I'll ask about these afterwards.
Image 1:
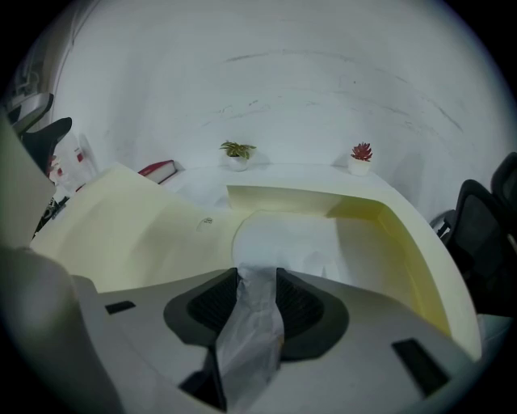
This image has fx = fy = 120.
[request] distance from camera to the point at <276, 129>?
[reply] about 29.2 cm
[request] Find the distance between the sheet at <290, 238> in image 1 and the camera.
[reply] about 12.6 cm
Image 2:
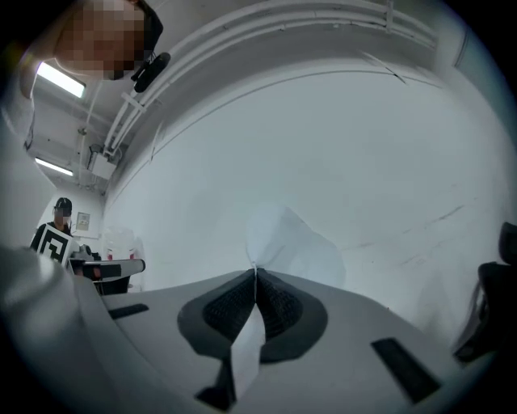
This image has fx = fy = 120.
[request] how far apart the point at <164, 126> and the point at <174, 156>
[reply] about 91.4 cm
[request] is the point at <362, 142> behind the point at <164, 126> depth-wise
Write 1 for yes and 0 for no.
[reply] 0
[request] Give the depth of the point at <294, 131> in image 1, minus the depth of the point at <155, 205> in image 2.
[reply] -48.5 cm
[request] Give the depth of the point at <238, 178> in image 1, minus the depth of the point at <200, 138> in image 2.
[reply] -45.4 cm
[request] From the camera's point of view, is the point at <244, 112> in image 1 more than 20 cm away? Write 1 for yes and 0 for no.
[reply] 1
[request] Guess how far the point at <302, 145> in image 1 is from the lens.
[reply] about 30.5 cm
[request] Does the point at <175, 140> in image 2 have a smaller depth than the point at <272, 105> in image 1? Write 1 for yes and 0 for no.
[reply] 0
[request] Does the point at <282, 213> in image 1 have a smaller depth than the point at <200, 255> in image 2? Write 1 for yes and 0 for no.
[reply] 1
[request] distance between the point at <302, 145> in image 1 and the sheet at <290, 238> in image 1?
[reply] about 28.8 cm
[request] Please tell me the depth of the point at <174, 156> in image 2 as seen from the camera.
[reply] about 81.5 cm
